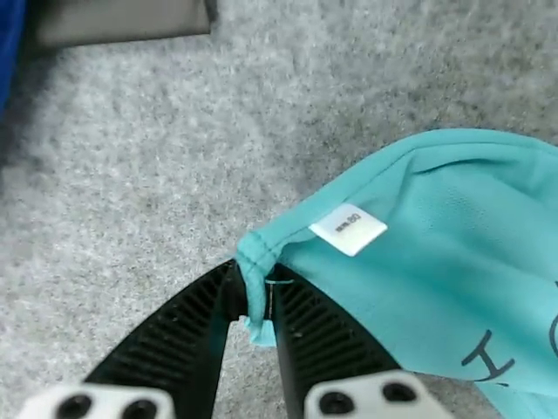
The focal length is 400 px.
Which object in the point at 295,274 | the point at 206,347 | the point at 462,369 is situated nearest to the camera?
the point at 206,347

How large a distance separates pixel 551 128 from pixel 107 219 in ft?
0.603

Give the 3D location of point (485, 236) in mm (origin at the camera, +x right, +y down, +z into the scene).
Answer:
(80, 12, 146)

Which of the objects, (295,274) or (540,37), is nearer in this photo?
(295,274)

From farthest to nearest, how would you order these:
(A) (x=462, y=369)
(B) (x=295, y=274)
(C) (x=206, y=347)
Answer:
(A) (x=462, y=369) → (B) (x=295, y=274) → (C) (x=206, y=347)

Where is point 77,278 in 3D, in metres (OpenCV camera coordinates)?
(-0.084, 0.033, 0.176)

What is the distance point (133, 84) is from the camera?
0.152 metres

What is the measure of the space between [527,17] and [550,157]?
0.052m

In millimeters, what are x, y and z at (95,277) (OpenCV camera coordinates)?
(-76, 32, 176)

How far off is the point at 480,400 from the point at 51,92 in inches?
9.18

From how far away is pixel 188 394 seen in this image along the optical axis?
7.8 centimetres

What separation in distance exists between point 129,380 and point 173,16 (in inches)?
4.49

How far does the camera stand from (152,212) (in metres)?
0.167

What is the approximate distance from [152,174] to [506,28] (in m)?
0.146

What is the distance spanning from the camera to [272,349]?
0.186 meters

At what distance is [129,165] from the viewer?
16.1 centimetres

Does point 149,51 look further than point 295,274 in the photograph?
Yes

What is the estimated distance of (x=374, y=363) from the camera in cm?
8.3

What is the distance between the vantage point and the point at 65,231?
170mm

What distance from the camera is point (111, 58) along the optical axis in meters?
0.149

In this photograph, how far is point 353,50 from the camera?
148 millimetres

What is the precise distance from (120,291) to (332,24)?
0.142 meters

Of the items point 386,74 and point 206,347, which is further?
point 386,74
